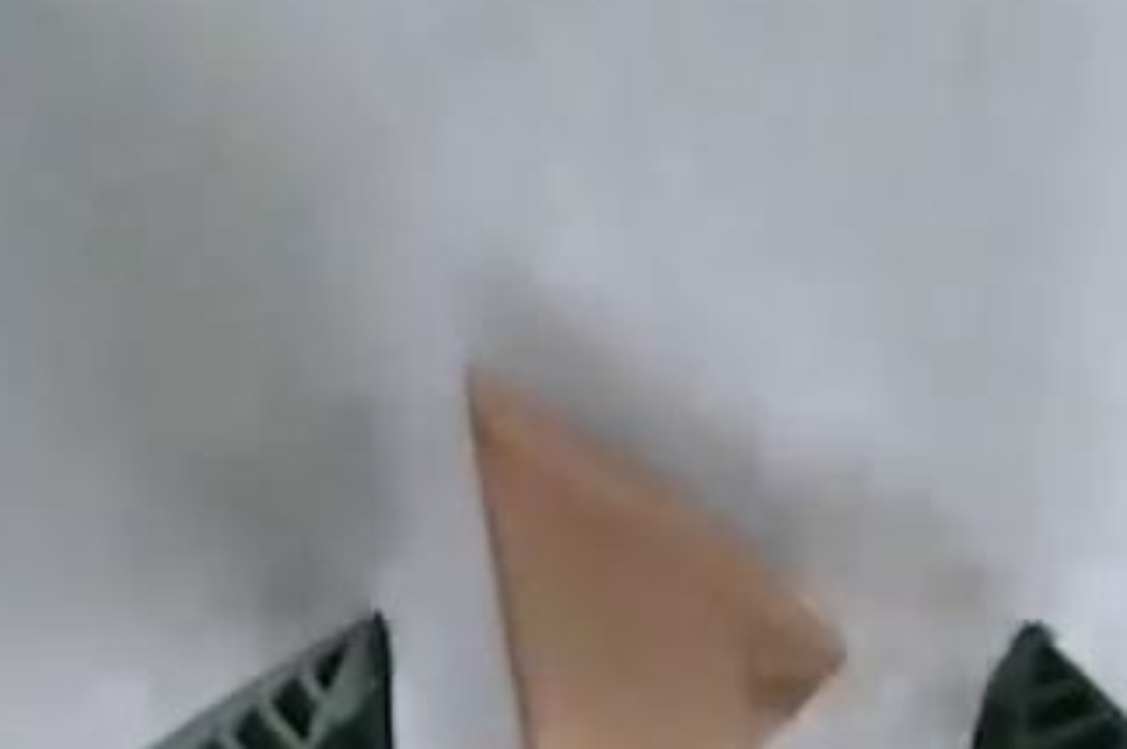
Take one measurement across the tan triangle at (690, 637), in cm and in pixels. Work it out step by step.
Real size ≈ 2.5 cm
Edge pixels: (512, 668), (816, 616)
Size in pixels = √((816 − 512)² + (668 − 616)²) = 308 px
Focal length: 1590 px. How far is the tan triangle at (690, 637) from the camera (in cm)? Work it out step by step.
Distance = focal length × real size ÷ size in pixels = 1590 × 2.5 ÷ 308 = 12.9 cm
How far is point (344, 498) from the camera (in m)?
0.129
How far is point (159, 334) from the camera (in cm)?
12.4
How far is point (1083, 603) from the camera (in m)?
0.130
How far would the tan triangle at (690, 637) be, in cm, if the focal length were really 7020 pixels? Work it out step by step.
Distance = focal length × real size ÷ size in pixels = 7020 × 2.5 ÷ 308 = 57.0 cm
